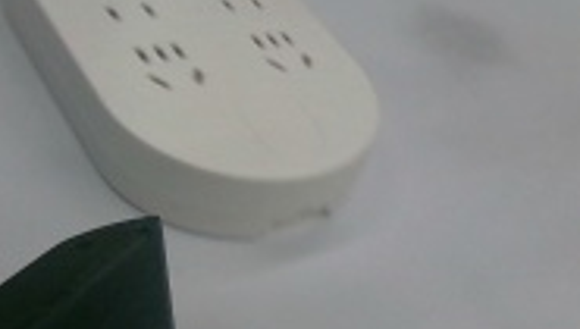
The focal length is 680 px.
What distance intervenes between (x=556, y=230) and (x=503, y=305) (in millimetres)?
56

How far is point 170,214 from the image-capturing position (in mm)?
228

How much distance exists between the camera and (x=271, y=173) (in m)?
0.217

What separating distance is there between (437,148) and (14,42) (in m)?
0.171

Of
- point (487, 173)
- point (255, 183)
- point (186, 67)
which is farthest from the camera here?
point (487, 173)

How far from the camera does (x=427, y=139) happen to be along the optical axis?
304 mm

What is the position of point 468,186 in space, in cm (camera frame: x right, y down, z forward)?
(7.7, 0.9, 28.7)

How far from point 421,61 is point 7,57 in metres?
0.182

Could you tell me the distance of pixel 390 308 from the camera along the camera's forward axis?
0.764 ft

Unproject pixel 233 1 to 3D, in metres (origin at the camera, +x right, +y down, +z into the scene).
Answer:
(-0.021, -0.064, 0.282)

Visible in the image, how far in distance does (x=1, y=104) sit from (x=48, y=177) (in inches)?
1.43

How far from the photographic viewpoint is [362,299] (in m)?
0.233

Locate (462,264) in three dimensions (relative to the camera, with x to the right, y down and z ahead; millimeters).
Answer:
(66, 39, 254)

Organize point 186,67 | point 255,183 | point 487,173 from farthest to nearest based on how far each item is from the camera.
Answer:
point 487,173, point 186,67, point 255,183

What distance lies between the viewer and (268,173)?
0.711 ft

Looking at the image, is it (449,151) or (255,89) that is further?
(449,151)

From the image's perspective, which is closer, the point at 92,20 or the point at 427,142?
the point at 92,20

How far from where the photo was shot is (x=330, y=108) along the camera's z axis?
248 mm

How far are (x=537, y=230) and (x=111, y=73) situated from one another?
175 mm

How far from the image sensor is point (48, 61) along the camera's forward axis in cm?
25.8

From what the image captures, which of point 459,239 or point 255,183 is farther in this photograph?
point 459,239

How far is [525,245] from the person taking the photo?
0.879 feet

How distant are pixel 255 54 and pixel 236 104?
3.1 centimetres
